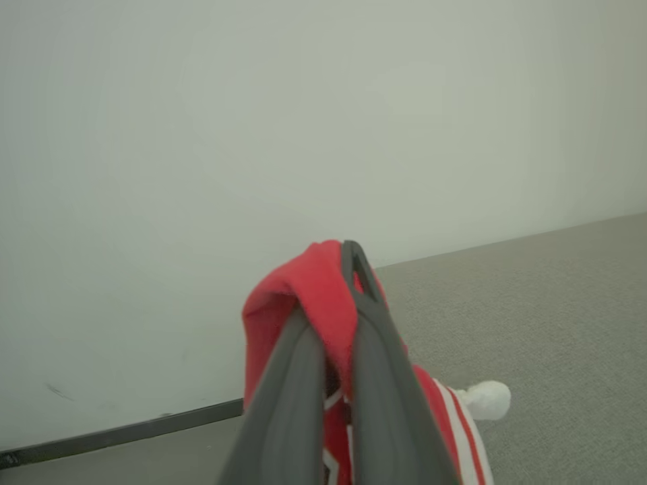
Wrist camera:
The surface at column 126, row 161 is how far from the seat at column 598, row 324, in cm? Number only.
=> 70.9
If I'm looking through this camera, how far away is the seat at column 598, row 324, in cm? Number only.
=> 38.6
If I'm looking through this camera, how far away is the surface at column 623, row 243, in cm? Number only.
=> 56.8
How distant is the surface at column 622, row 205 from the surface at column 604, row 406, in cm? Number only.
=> 72.4
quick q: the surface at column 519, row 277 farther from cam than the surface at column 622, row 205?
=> no
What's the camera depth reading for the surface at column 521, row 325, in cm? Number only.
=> 40.3
